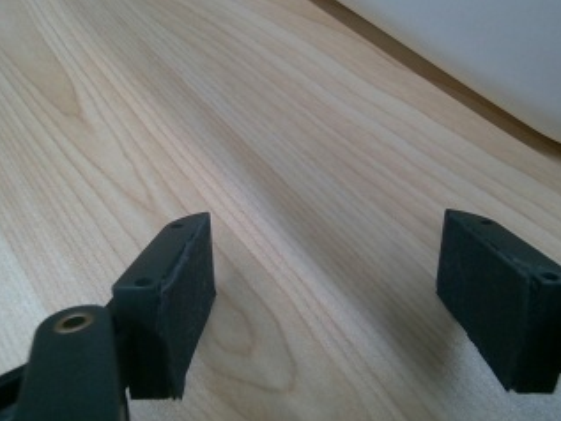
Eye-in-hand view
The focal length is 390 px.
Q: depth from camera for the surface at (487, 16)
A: Approximately 11 centimeters
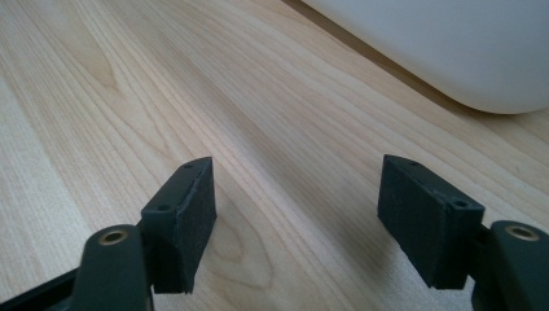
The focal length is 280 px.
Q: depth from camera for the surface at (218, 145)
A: Approximately 12 centimeters
